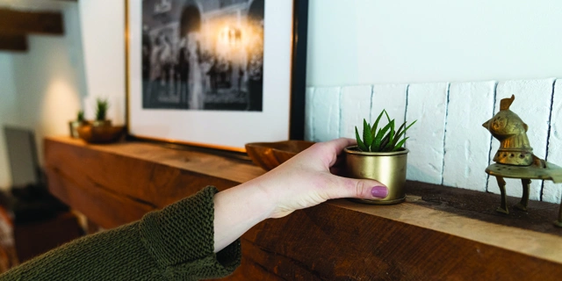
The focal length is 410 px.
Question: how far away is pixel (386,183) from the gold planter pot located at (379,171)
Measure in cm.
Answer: 1.6cm

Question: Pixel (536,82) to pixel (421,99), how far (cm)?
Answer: 13.7cm

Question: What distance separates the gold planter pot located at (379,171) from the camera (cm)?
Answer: 45.8cm

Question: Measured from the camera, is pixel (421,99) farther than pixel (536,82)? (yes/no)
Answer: yes

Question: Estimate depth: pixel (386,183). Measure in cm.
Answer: 45.9cm

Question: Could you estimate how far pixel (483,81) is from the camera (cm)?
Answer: 51.5cm

